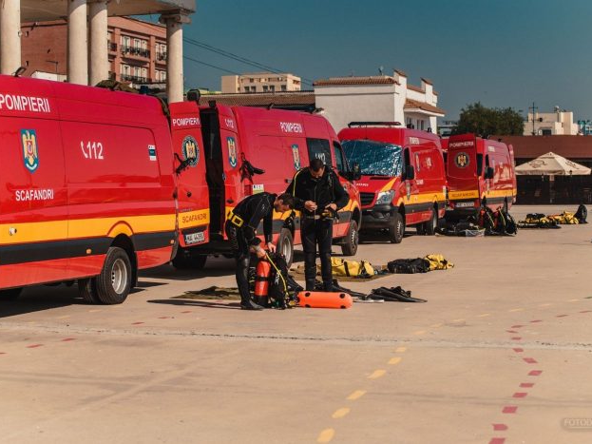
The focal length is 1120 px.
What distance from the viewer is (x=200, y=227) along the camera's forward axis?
59.7 ft

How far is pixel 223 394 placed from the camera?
29.6 ft

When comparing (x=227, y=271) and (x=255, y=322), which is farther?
(x=227, y=271)

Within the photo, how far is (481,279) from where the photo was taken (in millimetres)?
19124

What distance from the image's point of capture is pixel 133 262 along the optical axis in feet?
52.1

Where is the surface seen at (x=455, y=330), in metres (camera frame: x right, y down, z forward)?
(1.81, 1.23, 12.73)

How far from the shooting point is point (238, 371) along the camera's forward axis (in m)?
10.0

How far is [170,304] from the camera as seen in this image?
15.5 metres

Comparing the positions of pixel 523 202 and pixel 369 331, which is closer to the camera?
pixel 369 331

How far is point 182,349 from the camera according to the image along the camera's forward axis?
447 inches

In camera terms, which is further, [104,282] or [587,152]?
[587,152]

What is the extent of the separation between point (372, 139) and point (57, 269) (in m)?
17.1

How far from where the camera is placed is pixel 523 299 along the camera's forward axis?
15975mm

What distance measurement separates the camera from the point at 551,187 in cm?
6906

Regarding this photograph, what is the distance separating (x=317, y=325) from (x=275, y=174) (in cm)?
779

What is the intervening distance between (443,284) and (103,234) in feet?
19.7

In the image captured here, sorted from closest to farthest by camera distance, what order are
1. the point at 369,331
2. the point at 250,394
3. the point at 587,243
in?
the point at 250,394 < the point at 369,331 < the point at 587,243

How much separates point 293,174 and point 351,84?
52535 mm

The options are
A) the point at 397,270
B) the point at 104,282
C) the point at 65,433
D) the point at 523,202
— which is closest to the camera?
the point at 65,433

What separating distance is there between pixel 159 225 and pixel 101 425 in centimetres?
868

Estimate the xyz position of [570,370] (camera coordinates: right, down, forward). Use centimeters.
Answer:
(246, 133, 1005)

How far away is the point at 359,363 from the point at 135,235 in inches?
240

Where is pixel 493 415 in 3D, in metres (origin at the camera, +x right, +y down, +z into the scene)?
(1.44, 1.41, 8.19)
